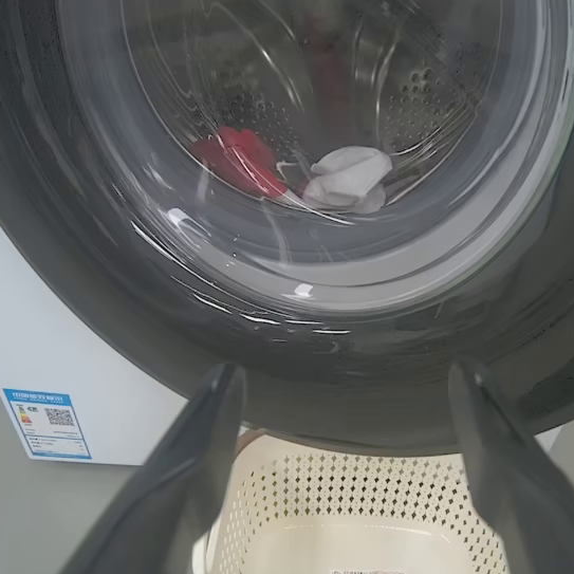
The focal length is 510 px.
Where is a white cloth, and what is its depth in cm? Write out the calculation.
Location: (348, 178)
Edges: (343, 210), (350, 146)
Apparent span = sqrt((350 - 343)^2 + (210 - 146)^2) = 64 px
Actual span ≈ 6.3 cm
Depth = focal length * actual span / apparent span = 510 * 6.3 / 64 = 50.2 cm
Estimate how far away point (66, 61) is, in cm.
34.7
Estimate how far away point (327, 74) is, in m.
0.445
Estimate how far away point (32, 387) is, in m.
0.531
